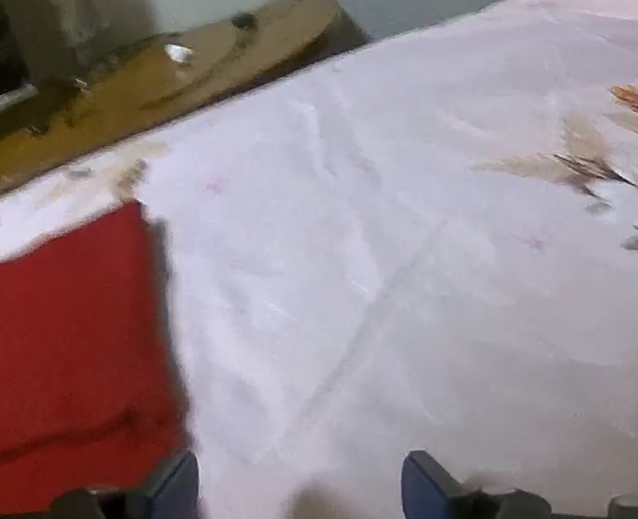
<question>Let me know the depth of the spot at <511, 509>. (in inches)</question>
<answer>3.4 inches</answer>
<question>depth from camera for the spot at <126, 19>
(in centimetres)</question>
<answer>104.0 centimetres</answer>
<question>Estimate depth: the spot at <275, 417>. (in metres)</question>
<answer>0.227 metres</answer>
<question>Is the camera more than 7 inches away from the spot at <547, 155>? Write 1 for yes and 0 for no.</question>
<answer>1</answer>
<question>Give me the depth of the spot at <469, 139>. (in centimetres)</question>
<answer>36.4 centimetres</answer>
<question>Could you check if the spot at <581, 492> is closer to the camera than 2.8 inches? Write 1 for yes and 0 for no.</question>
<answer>0</answer>
